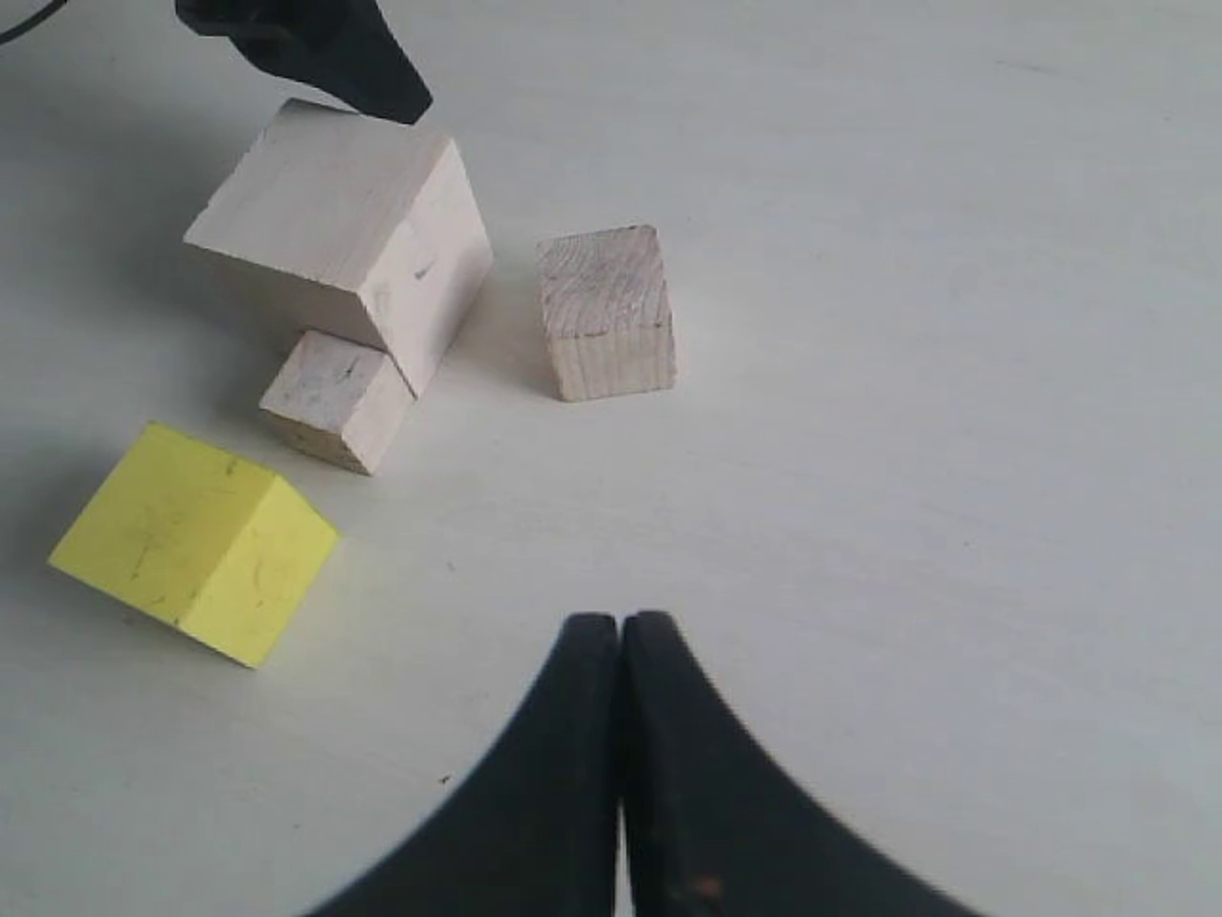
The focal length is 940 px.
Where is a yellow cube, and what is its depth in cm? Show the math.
Location: (197, 535)
Opposite edges: (101, 487), (304, 591)
Apparent size = √((304 - 101)² + (591 - 487)²) = 228 px
Real size ≈ 8.1 cm
Depth = focal length · real size / apparent size = 940 · 8.1 / 228 = 33.4 cm
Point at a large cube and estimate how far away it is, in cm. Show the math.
Location: (346, 228)
Opposite edges: (234, 172), (472, 297)
Apparent size = √((472 - 234)² + (297 - 172)²) = 269 px
Real size ≈ 11.0 cm
Depth = focal length · real size / apparent size = 940 · 11.0 / 269 = 38.4 cm
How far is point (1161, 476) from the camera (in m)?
0.36
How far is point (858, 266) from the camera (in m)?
0.42
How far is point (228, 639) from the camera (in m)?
0.34
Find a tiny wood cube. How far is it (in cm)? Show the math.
Location: (608, 325)
Opposite edges: (595, 234), (618, 394)
Apparent size = √((618 - 595)² + (394 - 234)²) = 162 px
Real size ≈ 6.7 cm
Depth = focal length · real size / apparent size = 940 · 6.7 / 162 = 38.9 cm
